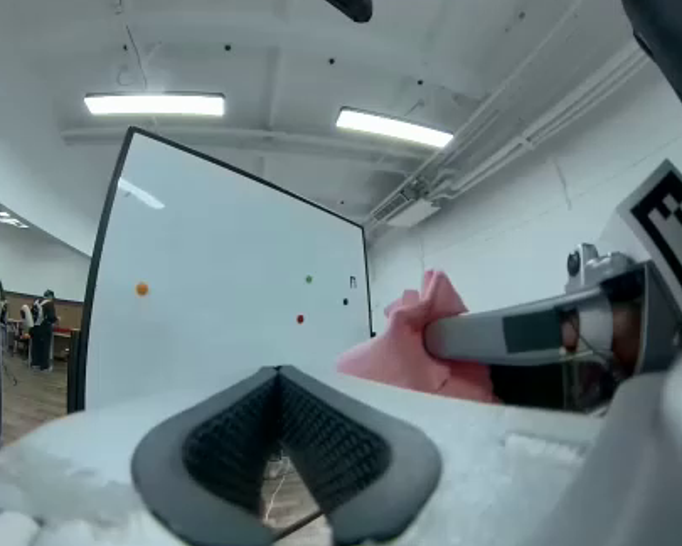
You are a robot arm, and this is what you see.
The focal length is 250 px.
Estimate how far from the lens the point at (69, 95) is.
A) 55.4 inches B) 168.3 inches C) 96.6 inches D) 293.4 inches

A

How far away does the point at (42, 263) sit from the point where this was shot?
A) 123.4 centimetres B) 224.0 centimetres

B

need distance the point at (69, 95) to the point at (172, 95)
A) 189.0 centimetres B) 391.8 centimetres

A

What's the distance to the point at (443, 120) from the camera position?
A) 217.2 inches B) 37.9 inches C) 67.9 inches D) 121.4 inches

D

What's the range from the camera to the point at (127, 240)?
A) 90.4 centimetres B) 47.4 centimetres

B

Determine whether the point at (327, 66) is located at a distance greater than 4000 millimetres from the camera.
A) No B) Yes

A

